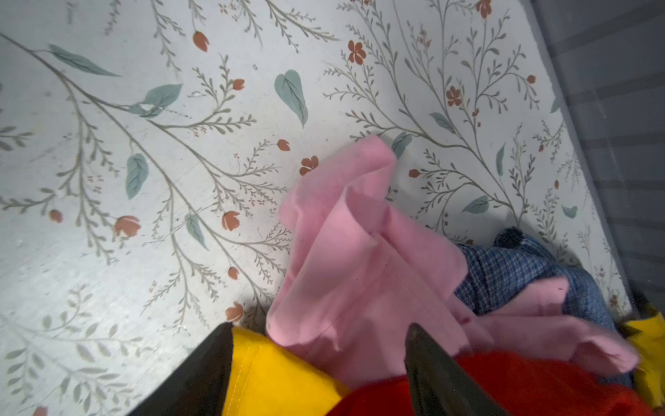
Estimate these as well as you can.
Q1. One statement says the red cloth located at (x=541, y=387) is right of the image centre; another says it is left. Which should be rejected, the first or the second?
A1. The second

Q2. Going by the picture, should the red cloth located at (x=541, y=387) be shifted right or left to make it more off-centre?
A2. Right

